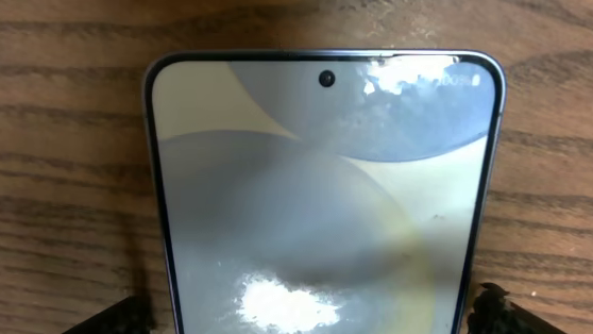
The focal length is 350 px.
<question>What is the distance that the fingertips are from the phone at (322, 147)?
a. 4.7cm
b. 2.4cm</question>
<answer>a. 4.7cm</answer>
